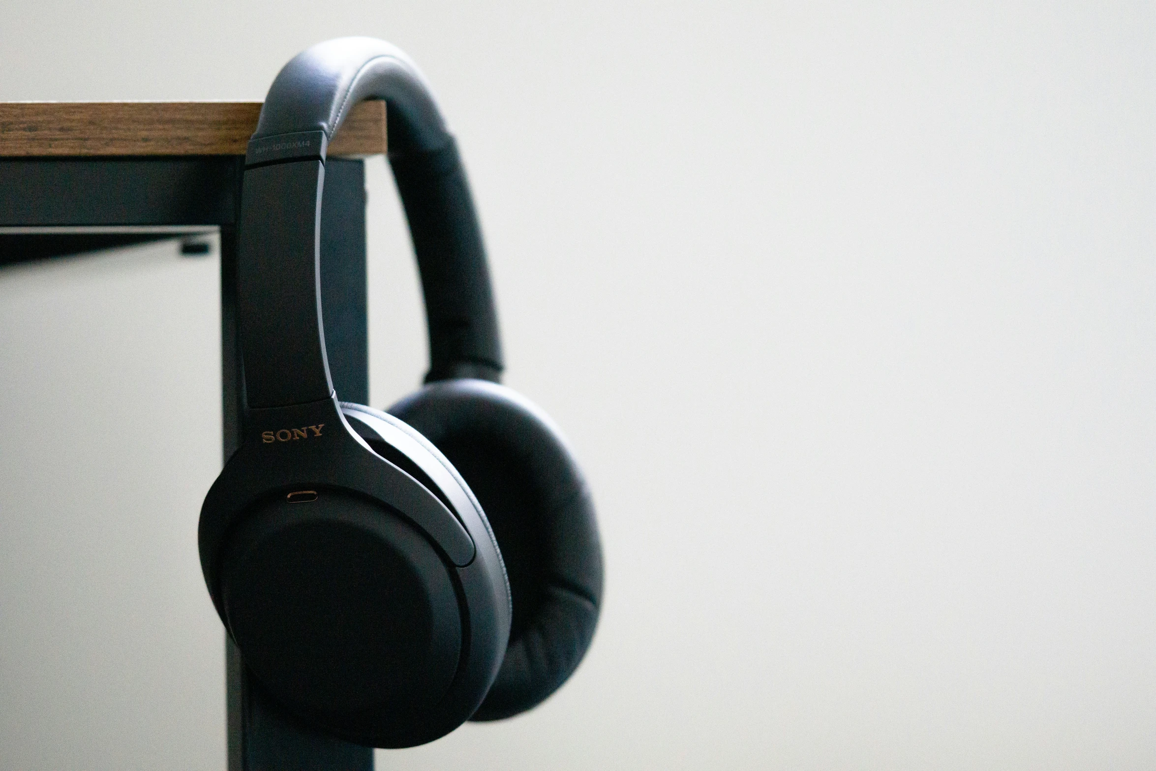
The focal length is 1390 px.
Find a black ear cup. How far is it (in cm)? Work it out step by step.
Position in the image: (357, 576)
Edge pixels: (258, 416), (447, 730)
Size in the image = sqrt((447 - 258)**2 + (730 - 416)**2) = 366 px
True size ~ 9.9 cm
Depth = focal length * true size / size in the image = 1390 * 9.9 / 366 = 37.6 cm
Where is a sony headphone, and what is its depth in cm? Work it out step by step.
Position in the image: (395, 483)
Edge pixels: (320, 44), (430, 738)
Size in the image = sqrt((430 - 320)**2 + (738 - 44)**2) = 703 px
True size ~ 19.2 cm
Depth = focal length * true size / size in the image = 1390 * 19.2 / 703 = 38.0 cm
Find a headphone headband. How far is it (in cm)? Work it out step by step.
Position in the image: (297, 221)
Edge pixels: (332, 391), (349, 41)
Size in the image = sqrt((349 - 332)**2 + (391 - 41)**2) = 350 px
True size ~ 9.8 cm
Depth = focal length * true size / size in the image = 1390 * 9.8 / 350 = 38.9 cm
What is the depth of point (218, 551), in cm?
38.2
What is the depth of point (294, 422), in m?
0.371
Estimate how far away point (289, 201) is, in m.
0.371
